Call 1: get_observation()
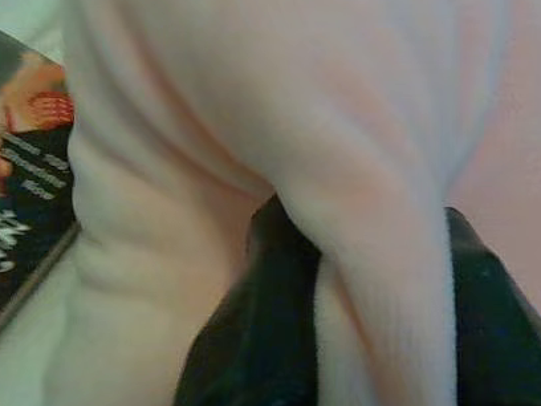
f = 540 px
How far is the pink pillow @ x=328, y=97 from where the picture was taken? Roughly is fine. Roughly 0.07 metres.
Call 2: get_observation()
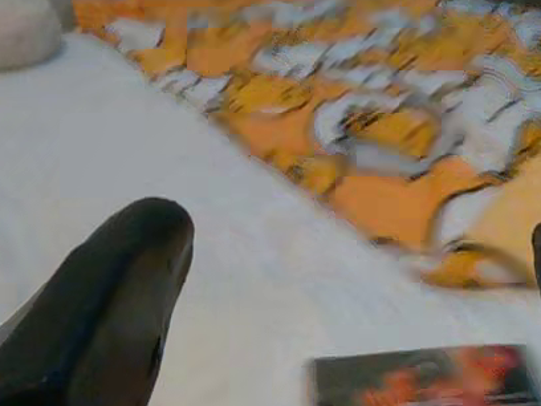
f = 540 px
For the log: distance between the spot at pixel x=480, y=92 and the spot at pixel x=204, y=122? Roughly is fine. Roughly 0.36 metres.
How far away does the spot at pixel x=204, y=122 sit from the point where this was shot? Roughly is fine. Roughly 0.67 metres.
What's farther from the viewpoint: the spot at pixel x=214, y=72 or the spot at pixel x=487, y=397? The spot at pixel x=214, y=72.
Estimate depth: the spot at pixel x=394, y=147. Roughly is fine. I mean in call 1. Roughly 0.06 metres.
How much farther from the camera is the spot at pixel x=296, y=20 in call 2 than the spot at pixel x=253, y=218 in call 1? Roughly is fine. 0.94 metres.
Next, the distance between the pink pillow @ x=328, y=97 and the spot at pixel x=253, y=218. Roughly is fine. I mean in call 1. Roughly 0.02 metres.
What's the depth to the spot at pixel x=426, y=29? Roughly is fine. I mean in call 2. Roughly 0.94 metres.
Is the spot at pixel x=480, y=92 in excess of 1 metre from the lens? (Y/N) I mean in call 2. N.
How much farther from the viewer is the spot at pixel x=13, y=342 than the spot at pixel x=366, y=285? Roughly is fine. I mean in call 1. Roughly 0.10 metres.
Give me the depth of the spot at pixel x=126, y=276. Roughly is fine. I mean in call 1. Roughly 0.13 metres.
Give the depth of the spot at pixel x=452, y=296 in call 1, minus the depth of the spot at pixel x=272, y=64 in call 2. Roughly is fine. -0.75 metres.
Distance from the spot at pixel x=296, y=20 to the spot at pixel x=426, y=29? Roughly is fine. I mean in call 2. Roughly 0.24 metres.
